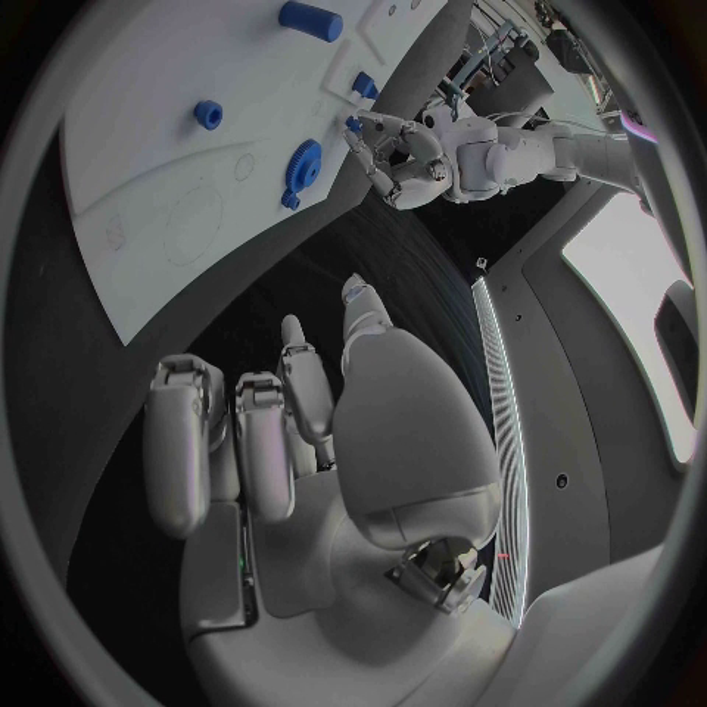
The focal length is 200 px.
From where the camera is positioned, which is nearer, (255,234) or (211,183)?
(211,183)

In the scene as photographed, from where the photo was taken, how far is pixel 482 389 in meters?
1.56

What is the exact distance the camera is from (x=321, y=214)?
430 mm

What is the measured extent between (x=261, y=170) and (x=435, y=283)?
1.89m

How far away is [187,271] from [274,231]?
6.93 inches

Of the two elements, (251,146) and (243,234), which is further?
(243,234)

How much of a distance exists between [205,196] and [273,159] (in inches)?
3.23

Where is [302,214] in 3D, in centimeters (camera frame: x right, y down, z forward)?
(-8.7, -21.1, 33.8)

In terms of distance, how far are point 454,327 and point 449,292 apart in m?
0.45

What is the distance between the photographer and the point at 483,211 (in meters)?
2.08

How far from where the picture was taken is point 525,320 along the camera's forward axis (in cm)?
155.1

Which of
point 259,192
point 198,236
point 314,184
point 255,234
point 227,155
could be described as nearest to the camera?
point 227,155

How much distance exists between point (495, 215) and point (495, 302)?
1.01 metres

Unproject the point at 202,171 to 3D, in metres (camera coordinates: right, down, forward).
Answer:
(-0.106, -0.105, 0.098)

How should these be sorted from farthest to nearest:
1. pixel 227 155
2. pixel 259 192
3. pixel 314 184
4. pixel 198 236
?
pixel 314 184, pixel 259 192, pixel 198 236, pixel 227 155

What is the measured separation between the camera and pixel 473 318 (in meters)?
2.12

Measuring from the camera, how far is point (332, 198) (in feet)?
1.37

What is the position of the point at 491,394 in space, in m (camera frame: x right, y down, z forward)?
(1.318, 0.305, 1.540)

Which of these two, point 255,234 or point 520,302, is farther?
point 520,302

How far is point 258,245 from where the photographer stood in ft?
0.87

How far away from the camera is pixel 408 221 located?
2066 millimetres

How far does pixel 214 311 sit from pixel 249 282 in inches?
3.17

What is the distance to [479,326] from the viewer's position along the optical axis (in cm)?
215.8
